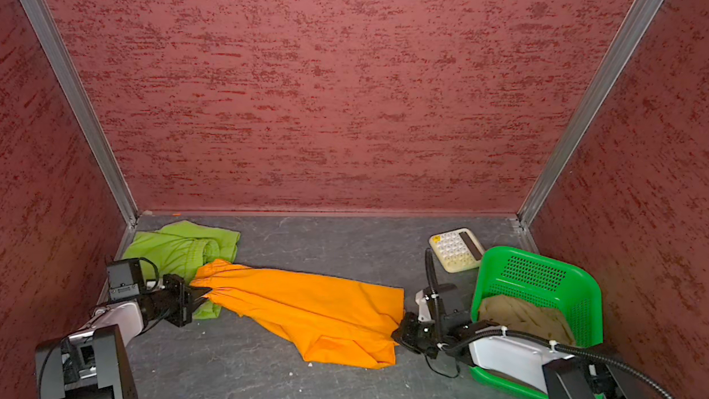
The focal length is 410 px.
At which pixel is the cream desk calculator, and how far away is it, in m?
(457, 250), 1.139 m
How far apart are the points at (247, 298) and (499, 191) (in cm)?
81.5
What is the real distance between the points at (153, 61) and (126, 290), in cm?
52.5
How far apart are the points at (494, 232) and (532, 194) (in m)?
0.152
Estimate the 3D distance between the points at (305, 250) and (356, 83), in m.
0.454
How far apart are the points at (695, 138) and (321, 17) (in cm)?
73.1
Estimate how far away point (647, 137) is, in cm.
85.0
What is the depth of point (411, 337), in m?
0.860
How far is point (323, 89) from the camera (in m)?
0.969
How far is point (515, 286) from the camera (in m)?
1.084
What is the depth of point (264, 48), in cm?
89.4
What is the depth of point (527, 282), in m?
1.076
